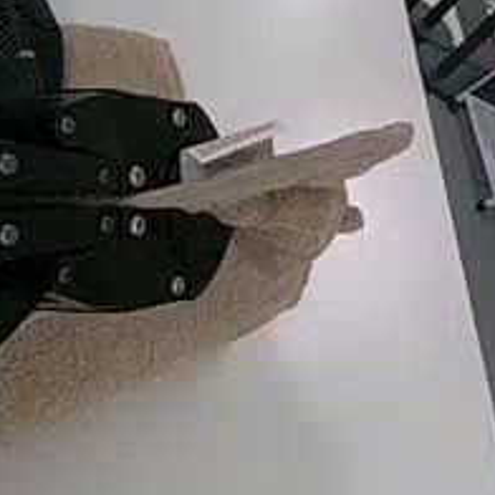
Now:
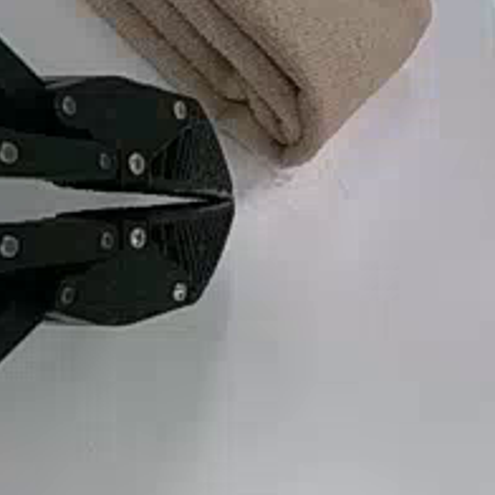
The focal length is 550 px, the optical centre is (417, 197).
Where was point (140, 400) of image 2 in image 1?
out of view
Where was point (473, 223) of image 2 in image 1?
[356, 406]
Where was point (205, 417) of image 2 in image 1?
out of view
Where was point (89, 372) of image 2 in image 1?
out of view
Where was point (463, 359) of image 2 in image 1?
out of view
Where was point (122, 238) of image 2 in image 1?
on the gripper
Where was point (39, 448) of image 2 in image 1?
out of view
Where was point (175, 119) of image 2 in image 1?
on the gripper
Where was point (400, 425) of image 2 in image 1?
out of view
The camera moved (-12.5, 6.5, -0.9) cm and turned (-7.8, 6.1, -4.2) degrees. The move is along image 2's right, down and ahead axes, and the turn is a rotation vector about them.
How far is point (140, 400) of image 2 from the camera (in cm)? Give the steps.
Same point in image 1: out of view, so can't triangulate
Depth ≈ 18.0 cm
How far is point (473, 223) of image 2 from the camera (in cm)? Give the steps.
Same point in image 1: (356, 406)
Lens distortion: small
Corrected for the turn = (356, 406) rotated by (7.8, -6.1, 4.2) degrees = (287, 320)
Disparity in x = 287 - 473 = -186 px
Pixels from centre = 287 - 417 = -130 px
Depth = (focal length × move right - pixels from centre × move ahead) / disparity = (550 × (-12.5) - (-130) × (-0.9)) / (-186) = (-6875 - 117) / (-186) = -6992 / (-186) = 37.6 cm
